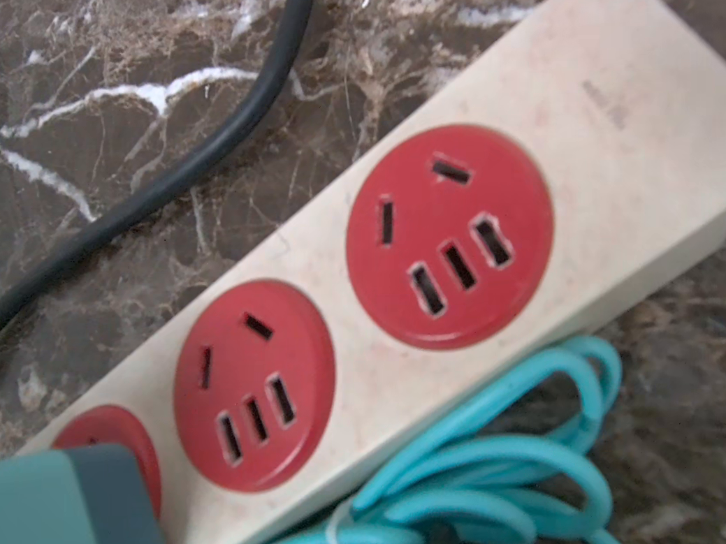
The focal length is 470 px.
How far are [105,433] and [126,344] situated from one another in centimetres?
5.4

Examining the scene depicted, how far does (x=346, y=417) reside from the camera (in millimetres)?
81

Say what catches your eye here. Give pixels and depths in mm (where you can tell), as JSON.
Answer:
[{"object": "power strip", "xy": [608, 110], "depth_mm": 70}, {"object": "coiled teal cable", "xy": [482, 491]}]

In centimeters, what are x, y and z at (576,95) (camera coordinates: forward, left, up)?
(7.3, -3.5, 2.7)

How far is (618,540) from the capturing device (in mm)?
80

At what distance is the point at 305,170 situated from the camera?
0.136m

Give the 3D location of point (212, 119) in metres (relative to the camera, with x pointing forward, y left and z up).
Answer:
(0.159, 0.047, 0.045)

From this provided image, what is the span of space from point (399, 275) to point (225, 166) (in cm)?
9.1

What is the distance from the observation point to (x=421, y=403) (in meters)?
0.076

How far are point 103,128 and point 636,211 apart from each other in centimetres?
18.5

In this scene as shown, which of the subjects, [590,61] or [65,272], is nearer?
[590,61]

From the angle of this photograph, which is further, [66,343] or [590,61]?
[66,343]

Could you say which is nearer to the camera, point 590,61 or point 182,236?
point 590,61

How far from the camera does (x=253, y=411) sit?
0.090 m

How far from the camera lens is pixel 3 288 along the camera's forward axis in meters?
0.194

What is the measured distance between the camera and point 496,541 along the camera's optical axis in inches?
3.31

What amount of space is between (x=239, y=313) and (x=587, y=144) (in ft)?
0.227

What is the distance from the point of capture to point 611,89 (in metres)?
0.071
